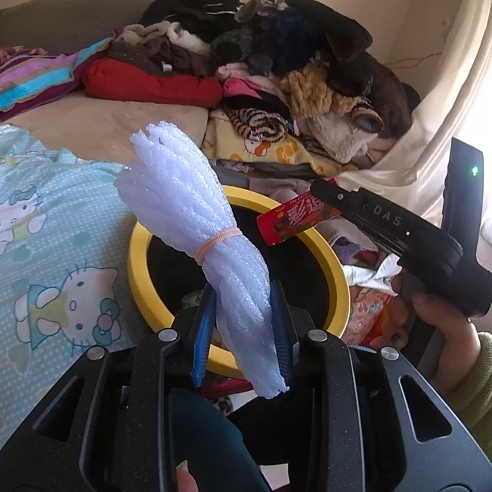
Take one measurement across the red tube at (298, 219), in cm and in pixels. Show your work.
True size ≈ 3.3 cm
Endpoints: (290, 200), (304, 230)
Size in pixels = √((304 - 290)² + (230 - 200)²) = 33 px
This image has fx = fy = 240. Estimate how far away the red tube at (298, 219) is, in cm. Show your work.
Depth = focal length × true size / size in pixels = 240 × 3.3 / 33 = 24.0 cm
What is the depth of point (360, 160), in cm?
81.8
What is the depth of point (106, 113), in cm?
52.5
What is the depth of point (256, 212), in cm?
37.1
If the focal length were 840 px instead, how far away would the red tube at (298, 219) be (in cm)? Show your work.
Depth = focal length × true size / size in pixels = 840 × 3.3 / 33 = 84.0 cm
